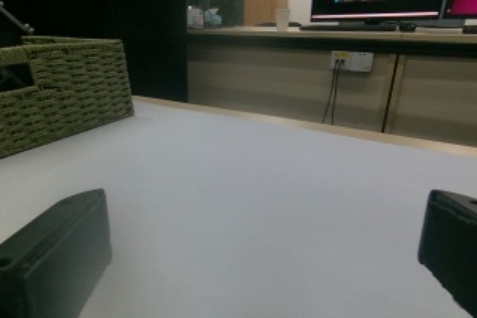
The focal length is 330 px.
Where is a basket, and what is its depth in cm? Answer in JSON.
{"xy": [23, 105], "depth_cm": 39.3}
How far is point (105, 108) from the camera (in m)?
0.493
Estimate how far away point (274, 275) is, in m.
0.213
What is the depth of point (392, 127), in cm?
143.3
